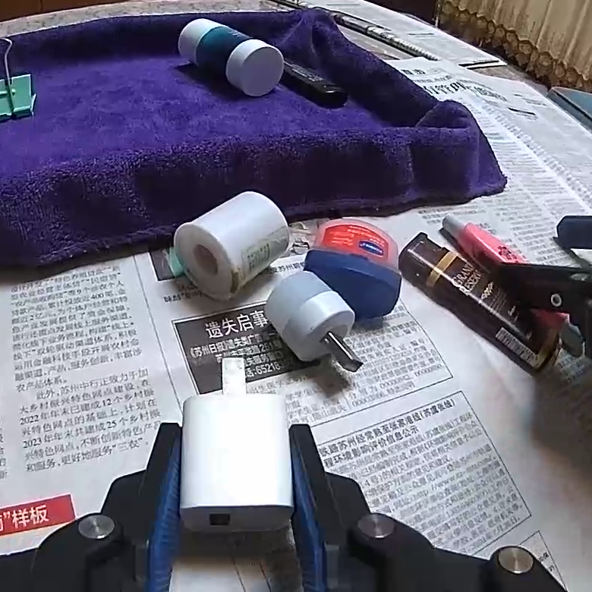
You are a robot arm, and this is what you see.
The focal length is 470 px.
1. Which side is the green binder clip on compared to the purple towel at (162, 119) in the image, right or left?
Left
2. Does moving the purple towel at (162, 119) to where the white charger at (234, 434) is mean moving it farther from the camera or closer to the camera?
Closer
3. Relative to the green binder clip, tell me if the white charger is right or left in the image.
Right
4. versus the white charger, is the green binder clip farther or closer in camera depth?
Farther
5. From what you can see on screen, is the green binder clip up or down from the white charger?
Up
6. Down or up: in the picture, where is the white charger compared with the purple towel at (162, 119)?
Down
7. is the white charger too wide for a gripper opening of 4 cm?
No
